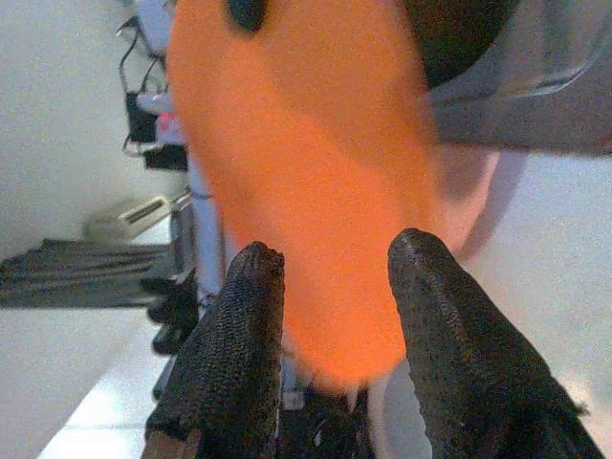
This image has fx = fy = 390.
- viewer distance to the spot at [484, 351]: 60 mm.
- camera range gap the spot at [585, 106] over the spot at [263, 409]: 57 mm.
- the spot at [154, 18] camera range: 472 mm.
